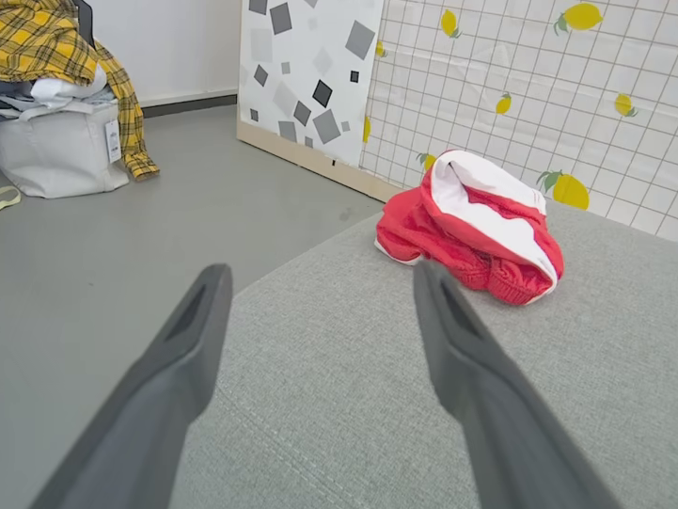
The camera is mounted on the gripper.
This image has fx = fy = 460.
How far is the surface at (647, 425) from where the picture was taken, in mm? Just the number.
300
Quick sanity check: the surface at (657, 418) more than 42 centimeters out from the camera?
No.
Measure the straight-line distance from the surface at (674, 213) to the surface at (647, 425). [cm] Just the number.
83.5
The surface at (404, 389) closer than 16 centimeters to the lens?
No.
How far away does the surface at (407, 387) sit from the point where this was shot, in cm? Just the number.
31.5
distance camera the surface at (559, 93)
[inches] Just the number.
39.3
